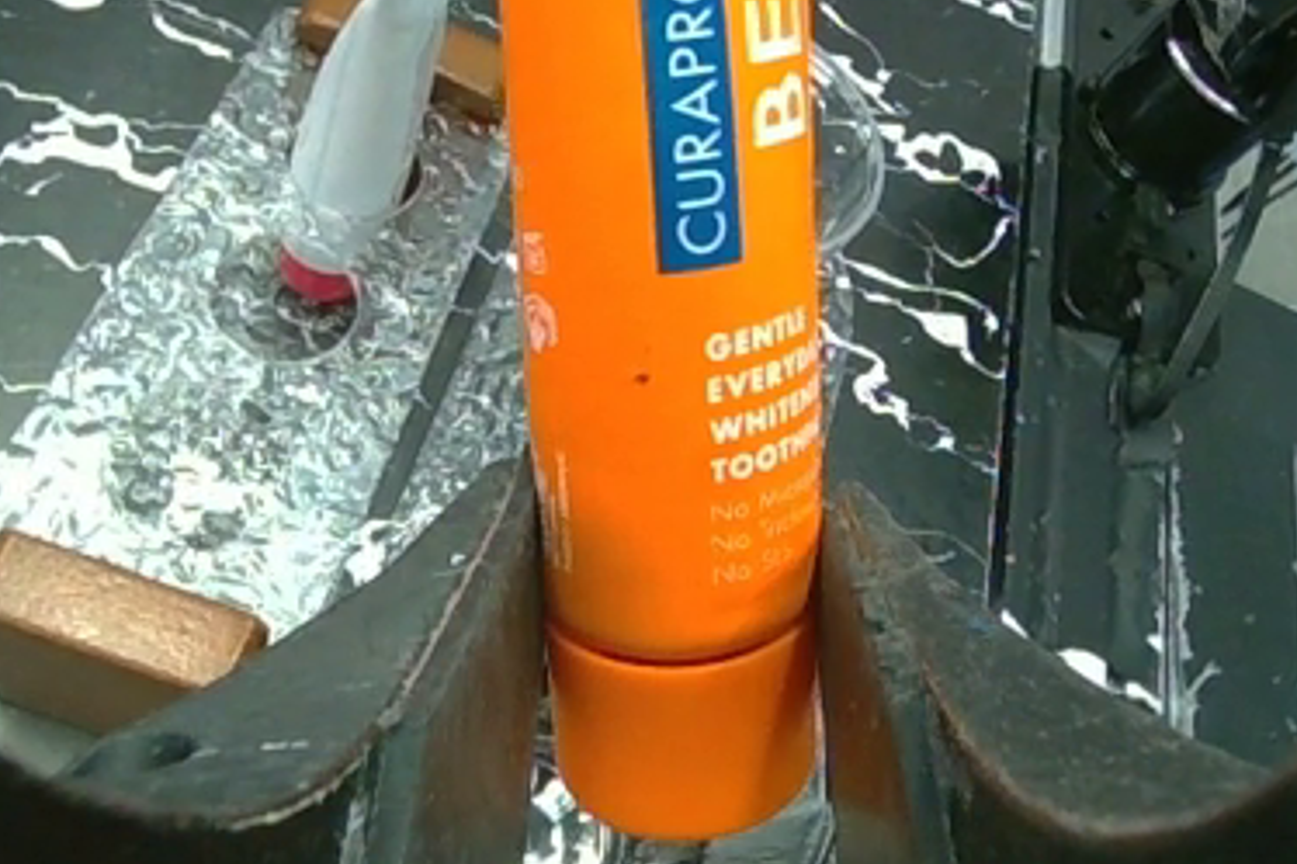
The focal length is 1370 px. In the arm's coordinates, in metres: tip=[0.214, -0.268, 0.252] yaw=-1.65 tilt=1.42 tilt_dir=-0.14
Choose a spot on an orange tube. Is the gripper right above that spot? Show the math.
Orange tube: at (657, 126)
Spot straight below the gripper: (683, 514)
Error right in the picture ≈ -0.019 m
Error up in the picture ≈ 0.013 m
Picture right, in the arm's axes = (cos(yaw), sin(yaw)) = (cos(-1.65), sin(-1.65)) = (-0.079, -0.997)
Picture up, in the arm's axes = (-sin(yaw), cos(yaw)) = (0.997, -0.079)
Move = error right × picture right + error up × picture up = -0.019 × (-0.079, -0.997) + 0.013 × (0.997, -0.079) = (0.014, 0.018) m
Goal = tip + move = (0.214, -0.268) + (0.014, 0.018) = (0.228, -0.250) m
Length of the move = √(0.014² + 0.018²) = 0.023 m
Lined up (within 0.02 m)? 0.023 ≥ 0.02, so no
